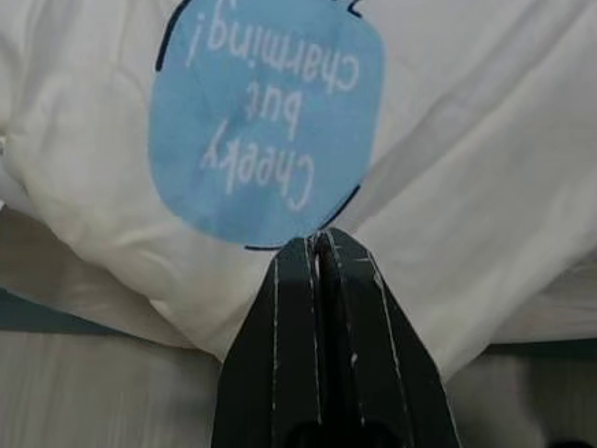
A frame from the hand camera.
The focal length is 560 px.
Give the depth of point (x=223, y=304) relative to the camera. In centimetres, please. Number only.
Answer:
18.1
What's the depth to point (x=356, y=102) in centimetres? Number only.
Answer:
19.5
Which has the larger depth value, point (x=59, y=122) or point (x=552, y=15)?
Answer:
point (x=552, y=15)
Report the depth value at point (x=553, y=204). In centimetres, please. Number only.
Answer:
21.4
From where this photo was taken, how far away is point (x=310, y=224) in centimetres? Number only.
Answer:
18.6
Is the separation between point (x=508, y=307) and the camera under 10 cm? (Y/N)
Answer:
N
